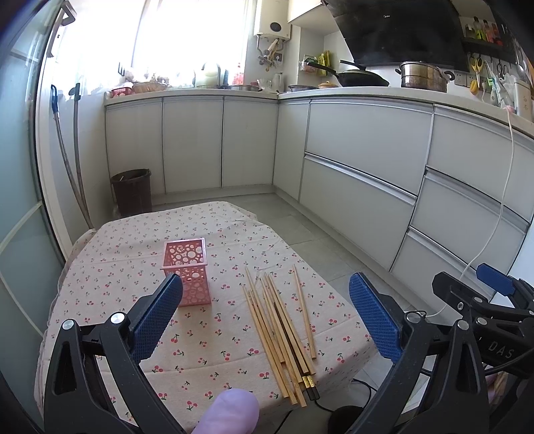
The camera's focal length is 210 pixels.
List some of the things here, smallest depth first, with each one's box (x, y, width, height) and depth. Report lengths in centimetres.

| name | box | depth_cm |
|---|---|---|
| wooden chopstick | [243, 286, 46, 111] | 21.6 |
| wooden chopstick | [264, 286, 43, 121] | 23.4 |
| wooden chopstick | [266, 274, 50, 101] | 24.4 |
| wooden chopstick | [260, 279, 27, 84] | 29.0 |
| wooden chopstick | [249, 288, 48, 117] | 33.3 |
| pink plastic basket | [161, 238, 50, 68] | 36.4 |
| black frying pan | [307, 60, 82, 27] | 86.6 |
| brown trash bin | [111, 169, 41, 48] | 92.5 |
| wicker basket | [132, 81, 36, 12] | 97.4 |

